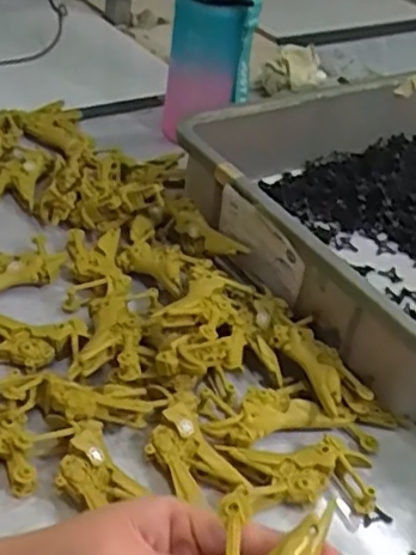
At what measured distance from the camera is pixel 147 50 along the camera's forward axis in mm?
1142

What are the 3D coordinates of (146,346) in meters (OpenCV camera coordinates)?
(-0.048, 0.053, 0.545)

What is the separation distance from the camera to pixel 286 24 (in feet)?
4.704

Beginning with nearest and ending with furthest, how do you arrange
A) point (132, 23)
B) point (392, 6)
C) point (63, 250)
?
point (63, 250), point (132, 23), point (392, 6)

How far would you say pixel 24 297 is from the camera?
0.601 metres

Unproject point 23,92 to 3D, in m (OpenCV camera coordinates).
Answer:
(-0.275, -0.275, 1.064)

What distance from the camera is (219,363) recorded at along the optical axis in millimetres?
525

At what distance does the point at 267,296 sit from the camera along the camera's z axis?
0.586 m

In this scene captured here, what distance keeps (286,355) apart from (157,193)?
8.35 inches

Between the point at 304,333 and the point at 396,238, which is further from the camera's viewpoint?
the point at 396,238

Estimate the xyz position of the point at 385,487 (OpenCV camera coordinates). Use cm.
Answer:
(12.5, 14.8, 49.2)

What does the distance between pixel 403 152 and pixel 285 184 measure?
0.584ft

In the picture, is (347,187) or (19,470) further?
(347,187)

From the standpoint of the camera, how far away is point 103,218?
2.212 ft

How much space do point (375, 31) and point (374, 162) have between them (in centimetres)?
46.9

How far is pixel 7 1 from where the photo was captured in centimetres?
113.1

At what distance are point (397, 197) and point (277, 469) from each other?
0.389m

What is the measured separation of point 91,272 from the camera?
61.1 centimetres

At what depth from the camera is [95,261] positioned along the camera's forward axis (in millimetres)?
624

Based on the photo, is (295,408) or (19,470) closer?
(19,470)

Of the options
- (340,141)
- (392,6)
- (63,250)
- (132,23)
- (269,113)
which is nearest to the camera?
(63,250)

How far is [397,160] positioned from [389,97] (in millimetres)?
73

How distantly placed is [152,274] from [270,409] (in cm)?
18.1
